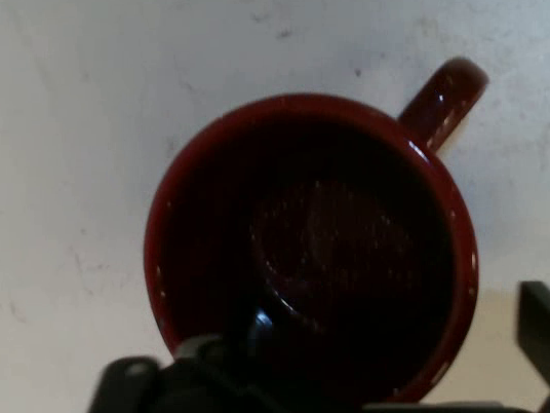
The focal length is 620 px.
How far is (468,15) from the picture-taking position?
24.6cm

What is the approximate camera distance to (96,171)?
29.6 centimetres

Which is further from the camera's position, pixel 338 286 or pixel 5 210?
pixel 5 210

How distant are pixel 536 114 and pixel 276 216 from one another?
0.108 meters

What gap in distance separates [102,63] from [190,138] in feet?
0.186

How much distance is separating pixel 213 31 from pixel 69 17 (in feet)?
0.240

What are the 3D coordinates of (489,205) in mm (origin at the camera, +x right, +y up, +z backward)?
(85, 0, -248)

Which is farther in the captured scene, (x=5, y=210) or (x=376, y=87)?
(x=5, y=210)

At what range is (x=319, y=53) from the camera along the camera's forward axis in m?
0.263

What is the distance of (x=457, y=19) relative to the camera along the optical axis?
24.7cm

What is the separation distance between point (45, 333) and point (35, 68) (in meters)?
0.130

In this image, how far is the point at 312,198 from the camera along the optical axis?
0.811 feet

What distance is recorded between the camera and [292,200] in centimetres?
24.9

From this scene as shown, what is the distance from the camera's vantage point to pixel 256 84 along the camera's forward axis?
0.891 feet

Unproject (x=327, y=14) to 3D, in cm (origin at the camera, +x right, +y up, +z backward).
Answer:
(2.2, 8.1, -26.2)

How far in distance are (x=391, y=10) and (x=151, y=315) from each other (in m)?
0.174

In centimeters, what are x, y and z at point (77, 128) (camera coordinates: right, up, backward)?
(-9.4, 3.7, -29.8)

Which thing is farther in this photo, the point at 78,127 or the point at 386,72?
the point at 78,127

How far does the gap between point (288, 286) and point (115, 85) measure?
126mm

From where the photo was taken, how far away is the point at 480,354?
253 millimetres

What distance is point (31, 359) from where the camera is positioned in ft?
1.027
